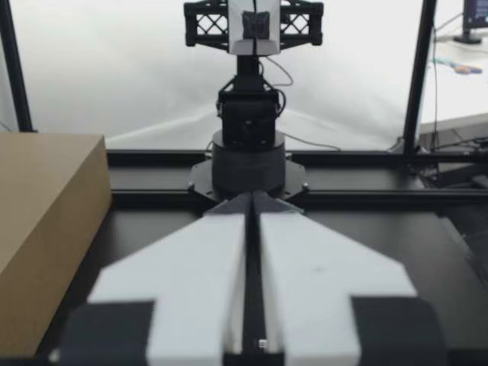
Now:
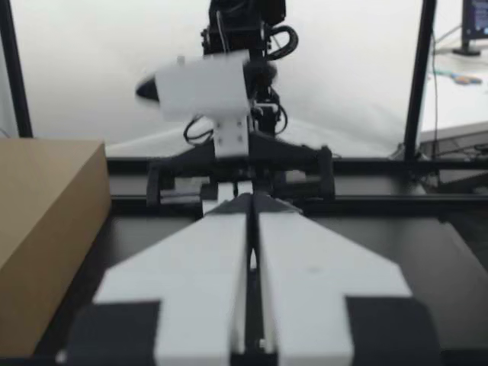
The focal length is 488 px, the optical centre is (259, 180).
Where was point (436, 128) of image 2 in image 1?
[436, 119]
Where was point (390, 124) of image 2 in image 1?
[389, 117]
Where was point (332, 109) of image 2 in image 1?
[331, 101]
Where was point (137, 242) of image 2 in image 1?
[138, 237]
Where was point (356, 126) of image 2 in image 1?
[356, 118]
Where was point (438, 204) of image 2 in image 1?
[437, 199]
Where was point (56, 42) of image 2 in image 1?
[54, 35]
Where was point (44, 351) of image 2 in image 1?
[48, 347]
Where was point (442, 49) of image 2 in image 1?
[443, 36]
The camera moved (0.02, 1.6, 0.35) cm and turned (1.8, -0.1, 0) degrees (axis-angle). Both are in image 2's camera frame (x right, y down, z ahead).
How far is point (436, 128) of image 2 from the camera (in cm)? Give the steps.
In image 1: (436, 119)
Lens distortion: small
Corrected for the turn = (436, 119) rotated by (-1.8, 0.1, 0) degrees = (436, 134)
Parallax in y = 134 - 128 = 6 px, too small to triangulate
Depth ~ 107.8 cm
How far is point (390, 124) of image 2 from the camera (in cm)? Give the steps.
In image 1: (389, 117)
Lens distortion: small
Corrected for the turn = (389, 117) rotated by (-1.8, 0.1, 0) degrees = (389, 133)
Parallax in y = 133 - 124 = 9 px, too small to triangulate
Depth ~ 97.2 cm
